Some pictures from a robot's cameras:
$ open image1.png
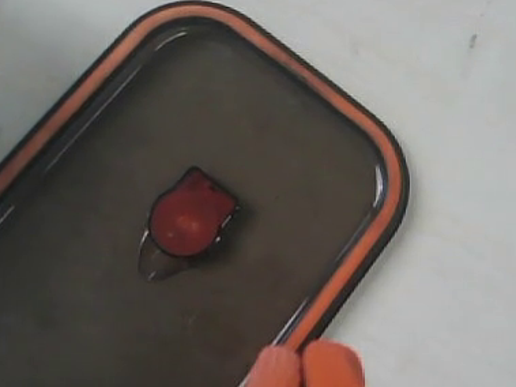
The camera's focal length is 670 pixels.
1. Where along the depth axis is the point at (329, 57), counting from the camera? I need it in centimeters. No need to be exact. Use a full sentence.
The distance from the camera to the point at (329, 57) is 33cm.
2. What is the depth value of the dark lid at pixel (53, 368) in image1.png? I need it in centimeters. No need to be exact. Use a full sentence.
The dark lid at pixel (53, 368) in image1.png has a depth from the camera of 30cm.
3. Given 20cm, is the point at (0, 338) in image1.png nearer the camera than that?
no
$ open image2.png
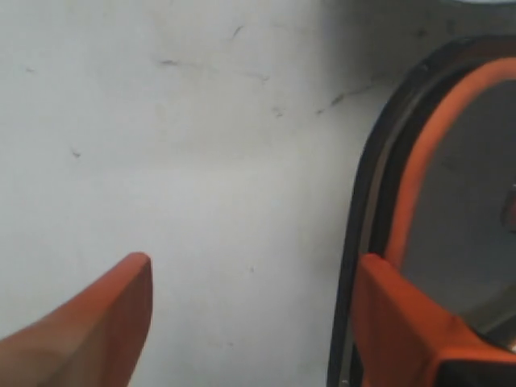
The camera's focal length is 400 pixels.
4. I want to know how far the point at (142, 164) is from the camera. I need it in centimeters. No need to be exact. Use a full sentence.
The point at (142, 164) sits 20cm from the camera.
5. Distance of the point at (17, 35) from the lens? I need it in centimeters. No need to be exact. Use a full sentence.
From the viewpoint of this photo, the point at (17, 35) is 17cm away.
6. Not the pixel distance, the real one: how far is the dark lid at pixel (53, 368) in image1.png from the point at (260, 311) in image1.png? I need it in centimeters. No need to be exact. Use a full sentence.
The real-world distance between the dark lid at pixel (53, 368) in image1.png and the point at (260, 311) in image1.png is approximately 9cm.
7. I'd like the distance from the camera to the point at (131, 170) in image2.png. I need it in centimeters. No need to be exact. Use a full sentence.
The point at (131, 170) in image2.png sits 20cm from the camera.
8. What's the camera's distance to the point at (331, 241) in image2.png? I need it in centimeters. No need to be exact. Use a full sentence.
Relative to the camera, the point at (331, 241) in image2.png sits at a depth of 23cm.
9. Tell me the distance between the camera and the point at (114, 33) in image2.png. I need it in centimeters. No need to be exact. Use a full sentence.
Along the camera's viewing axis, the point at (114, 33) in image2.png is 18cm out.
